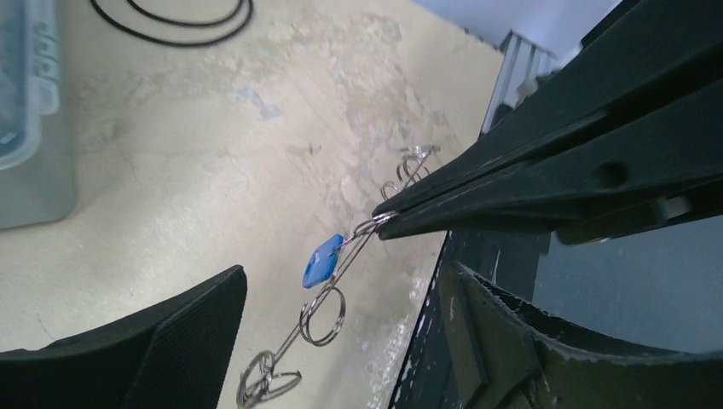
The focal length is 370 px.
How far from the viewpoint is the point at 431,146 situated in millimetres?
472

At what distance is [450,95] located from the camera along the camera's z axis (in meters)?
0.530

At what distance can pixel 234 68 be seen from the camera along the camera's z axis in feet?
1.437

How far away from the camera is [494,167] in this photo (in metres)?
0.123

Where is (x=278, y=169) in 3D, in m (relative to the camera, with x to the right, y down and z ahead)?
(-0.095, -0.040, 0.392)

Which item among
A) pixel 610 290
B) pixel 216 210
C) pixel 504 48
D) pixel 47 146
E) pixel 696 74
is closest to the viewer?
pixel 696 74

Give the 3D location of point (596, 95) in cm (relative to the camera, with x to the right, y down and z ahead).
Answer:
(6.5, -3.2, 10.3)

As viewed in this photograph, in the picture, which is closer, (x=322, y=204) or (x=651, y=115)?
(x=651, y=115)

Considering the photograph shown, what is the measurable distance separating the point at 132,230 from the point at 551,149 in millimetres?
339

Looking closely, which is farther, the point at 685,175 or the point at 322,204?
the point at 322,204

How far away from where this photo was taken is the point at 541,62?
0.629m

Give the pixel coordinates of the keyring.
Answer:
(355,243)

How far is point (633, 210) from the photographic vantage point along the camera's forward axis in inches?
5.02

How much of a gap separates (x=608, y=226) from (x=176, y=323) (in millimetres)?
150

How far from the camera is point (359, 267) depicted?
0.368 meters

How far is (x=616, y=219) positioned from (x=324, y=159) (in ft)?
1.048

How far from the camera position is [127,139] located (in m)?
0.359

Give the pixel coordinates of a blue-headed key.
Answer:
(322, 260)

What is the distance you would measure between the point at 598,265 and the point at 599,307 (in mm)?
54
